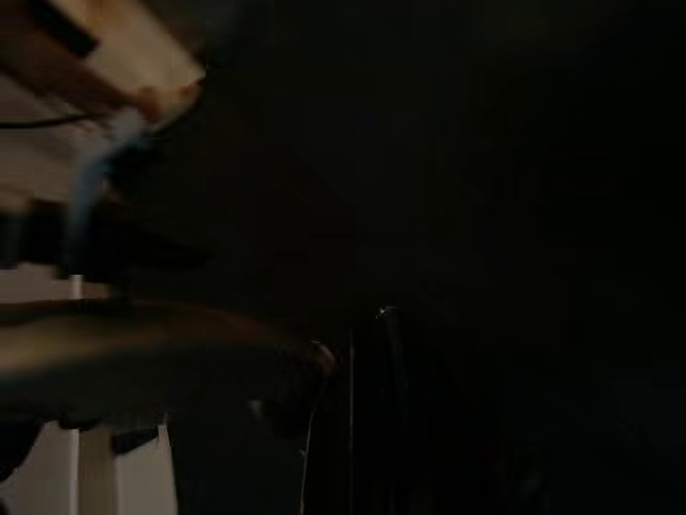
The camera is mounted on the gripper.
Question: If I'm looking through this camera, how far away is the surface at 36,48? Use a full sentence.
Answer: Looking through the camera, the surface at 36,48 is about 93.2 centimetres away.

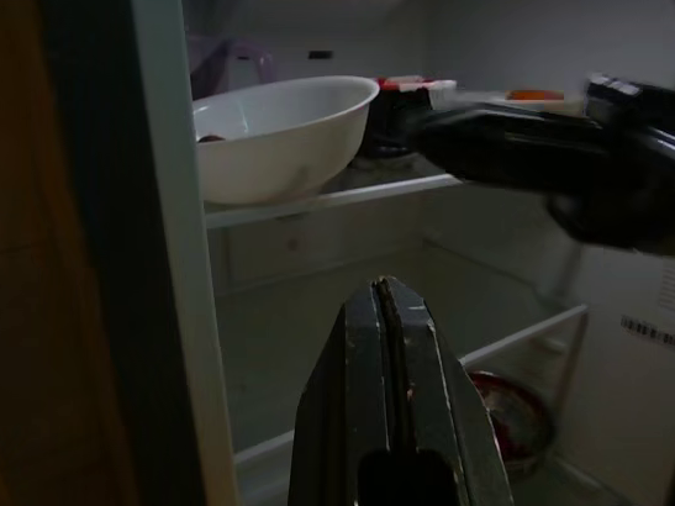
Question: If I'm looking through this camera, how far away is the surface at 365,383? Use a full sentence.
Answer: Looking through the camera, the surface at 365,383 is about 7.4 centimetres away.

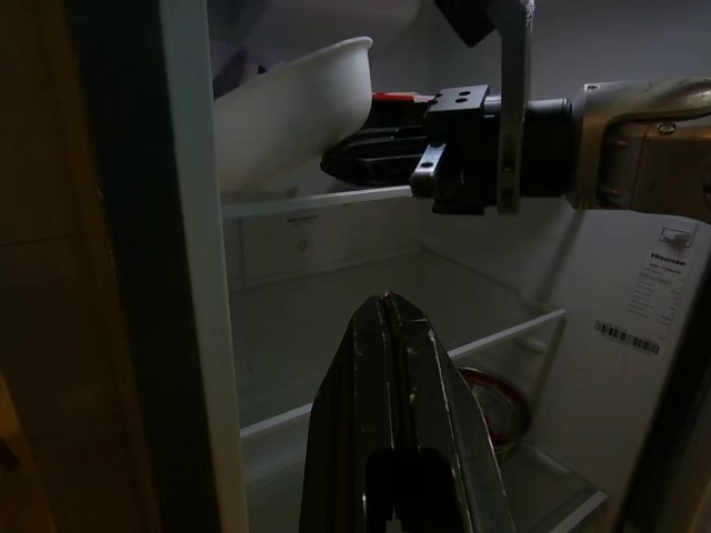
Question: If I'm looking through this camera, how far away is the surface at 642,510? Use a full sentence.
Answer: Looking through the camera, the surface at 642,510 is about 52.0 centimetres away.

